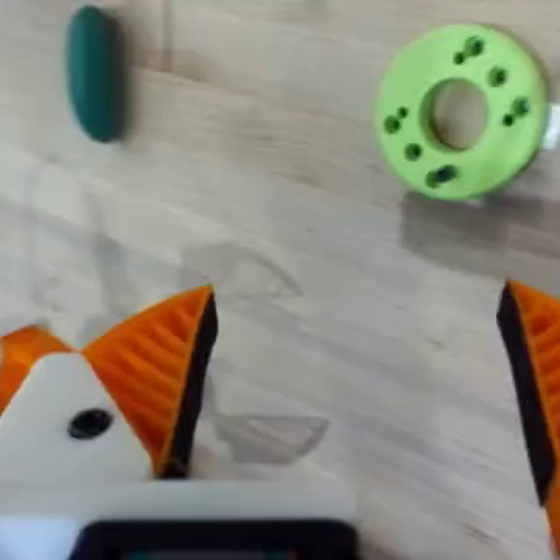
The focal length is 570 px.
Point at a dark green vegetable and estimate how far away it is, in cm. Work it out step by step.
Position in the image: (97, 91)
Opposite edges: (67, 73), (123, 73)
Size in pixels = 123 - 67 = 56 px
Actual size ≈ 3.7 cm
Depth = focal length × actual size / size in pixels = 570 × 3.7 / 56 = 37.7 cm
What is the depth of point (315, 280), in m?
0.386
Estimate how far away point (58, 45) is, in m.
0.425
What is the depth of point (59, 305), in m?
0.510
